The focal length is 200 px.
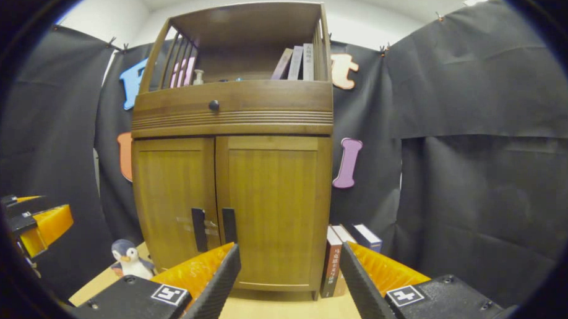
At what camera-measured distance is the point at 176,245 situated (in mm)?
407

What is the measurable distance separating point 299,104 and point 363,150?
62.0 cm

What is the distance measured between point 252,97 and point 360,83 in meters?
0.751

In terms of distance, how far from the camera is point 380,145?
90.7 centimetres

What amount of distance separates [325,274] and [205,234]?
0.335m

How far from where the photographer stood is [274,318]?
350 millimetres

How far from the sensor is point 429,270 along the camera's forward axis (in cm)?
52.0

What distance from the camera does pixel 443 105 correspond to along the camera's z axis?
0.558 metres

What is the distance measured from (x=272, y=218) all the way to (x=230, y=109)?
0.913 feet

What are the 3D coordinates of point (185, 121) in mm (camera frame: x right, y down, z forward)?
(-214, -96, 384)

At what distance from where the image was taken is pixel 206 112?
0.384 meters

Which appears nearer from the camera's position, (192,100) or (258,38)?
(192,100)

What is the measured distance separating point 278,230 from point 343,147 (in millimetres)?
582

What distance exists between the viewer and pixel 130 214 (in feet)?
2.429

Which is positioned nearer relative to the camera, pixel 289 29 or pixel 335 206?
pixel 289 29

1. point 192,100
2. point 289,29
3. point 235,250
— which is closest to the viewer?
point 235,250

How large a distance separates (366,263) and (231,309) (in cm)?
52.8

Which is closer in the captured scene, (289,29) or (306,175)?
(306,175)

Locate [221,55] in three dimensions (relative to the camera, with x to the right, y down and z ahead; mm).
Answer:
(-271, -511, 709)

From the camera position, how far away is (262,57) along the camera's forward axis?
72.5 centimetres

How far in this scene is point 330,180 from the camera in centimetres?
40.0

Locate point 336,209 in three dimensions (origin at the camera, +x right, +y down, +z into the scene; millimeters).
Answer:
(250, 270, 874)

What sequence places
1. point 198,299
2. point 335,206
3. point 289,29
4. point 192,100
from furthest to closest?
point 335,206
point 289,29
point 192,100
point 198,299
